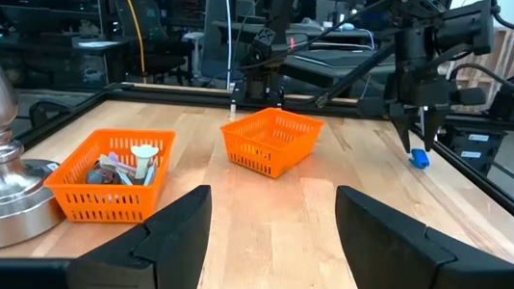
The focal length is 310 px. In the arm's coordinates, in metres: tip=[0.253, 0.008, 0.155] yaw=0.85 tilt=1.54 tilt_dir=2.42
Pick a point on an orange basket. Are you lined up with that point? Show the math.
Orange basket: at (93, 203)
Where the gripper would land, going straight down: below the picture
Offset right in the picture: about -0.160 m
Offset up in the picture: about 0.187 m
Picture right, in the arm's axes = (cos(yaw), sin(yaw)) = (cos(0.85), sin(0.85)) = (0.660, 0.751)
Picture up, in the arm's axes = (-sin(yaw), cos(yaw)) = (-0.751, 0.660)
Move = offset right * picture right + offset up * picture up = -0.160 * (0.660, 0.751) + 0.187 * (-0.751, 0.660) = (-0.246, 0.003) m
Goal = tip + move = (0.253, 0.008) + (-0.246, 0.003) = (0.007, 0.011) m
Length of the move = sqrt((-0.246)^2 + 0.003^2) = 0.246 m
Lined up (within 0.02 m)? 0.246 >= 0.02, so no
